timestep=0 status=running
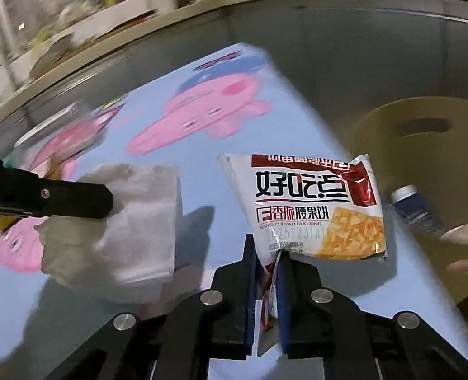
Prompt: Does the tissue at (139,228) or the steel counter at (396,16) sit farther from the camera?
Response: The steel counter

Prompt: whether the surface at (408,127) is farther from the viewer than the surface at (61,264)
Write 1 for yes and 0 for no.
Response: 1

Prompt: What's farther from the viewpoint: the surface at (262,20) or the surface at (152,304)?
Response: The surface at (262,20)

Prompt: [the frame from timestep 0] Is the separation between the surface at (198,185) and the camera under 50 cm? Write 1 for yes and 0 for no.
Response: 1

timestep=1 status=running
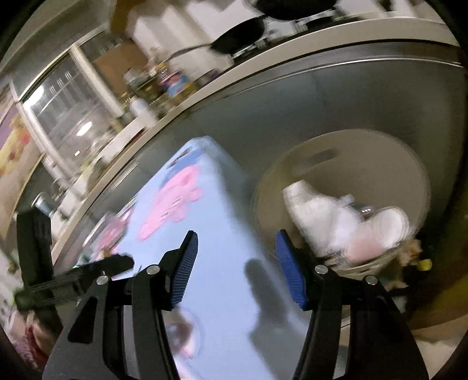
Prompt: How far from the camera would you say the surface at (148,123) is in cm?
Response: 97.1 cm

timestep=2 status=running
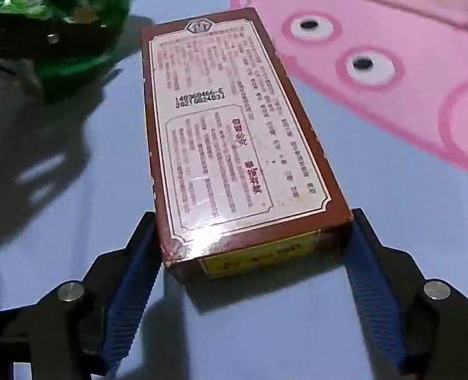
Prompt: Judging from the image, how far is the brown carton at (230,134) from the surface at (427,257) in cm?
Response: 8.2 cm

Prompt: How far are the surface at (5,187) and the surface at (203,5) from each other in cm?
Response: 17.0 cm

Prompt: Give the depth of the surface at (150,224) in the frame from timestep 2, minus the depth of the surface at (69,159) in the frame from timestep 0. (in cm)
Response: -23.2 cm

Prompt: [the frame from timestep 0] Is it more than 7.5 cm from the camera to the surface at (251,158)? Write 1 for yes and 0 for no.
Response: 1

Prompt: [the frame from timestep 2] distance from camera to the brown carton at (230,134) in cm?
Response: 12.4 cm

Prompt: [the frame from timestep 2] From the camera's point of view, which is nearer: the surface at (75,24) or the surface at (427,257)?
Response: The surface at (427,257)

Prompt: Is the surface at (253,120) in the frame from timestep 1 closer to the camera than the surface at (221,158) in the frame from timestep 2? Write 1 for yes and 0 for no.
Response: 0

